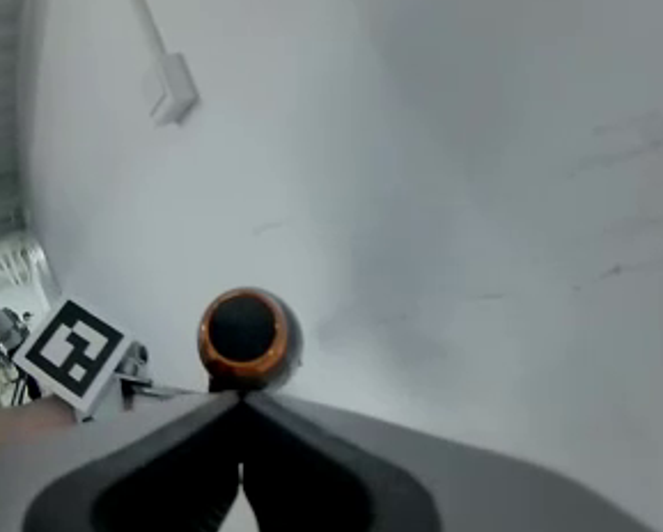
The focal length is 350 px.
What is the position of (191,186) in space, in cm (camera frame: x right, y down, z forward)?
(-23.9, -13.5, 55.1)

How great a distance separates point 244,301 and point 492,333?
0.247 metres

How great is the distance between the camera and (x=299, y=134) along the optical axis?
37.9 centimetres

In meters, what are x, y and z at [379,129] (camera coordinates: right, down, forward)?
(0.050, -0.129, 0.322)

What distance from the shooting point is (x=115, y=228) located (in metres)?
0.875

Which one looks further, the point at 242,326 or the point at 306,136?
the point at 306,136

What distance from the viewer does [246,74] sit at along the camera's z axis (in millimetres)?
383

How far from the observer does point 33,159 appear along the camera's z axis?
60.43 inches

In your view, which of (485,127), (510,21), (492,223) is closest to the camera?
(510,21)

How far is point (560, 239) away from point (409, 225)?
136 mm

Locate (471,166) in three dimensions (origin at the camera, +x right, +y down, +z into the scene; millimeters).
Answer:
(122, -82, 289)

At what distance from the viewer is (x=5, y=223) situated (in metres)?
2.997

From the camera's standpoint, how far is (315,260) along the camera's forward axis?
44.4 cm

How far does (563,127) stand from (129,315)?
4.214ft

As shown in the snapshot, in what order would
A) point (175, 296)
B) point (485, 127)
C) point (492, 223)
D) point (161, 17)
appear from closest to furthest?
point (485, 127), point (492, 223), point (161, 17), point (175, 296)

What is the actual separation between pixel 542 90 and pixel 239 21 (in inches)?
13.44

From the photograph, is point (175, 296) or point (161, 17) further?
point (175, 296)

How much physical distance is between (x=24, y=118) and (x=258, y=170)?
6.963ft

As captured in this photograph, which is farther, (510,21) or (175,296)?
(175,296)

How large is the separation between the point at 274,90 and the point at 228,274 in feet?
1.079

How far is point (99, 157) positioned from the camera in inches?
30.64

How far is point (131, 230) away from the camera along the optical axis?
0.798m

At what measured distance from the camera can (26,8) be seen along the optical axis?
853mm
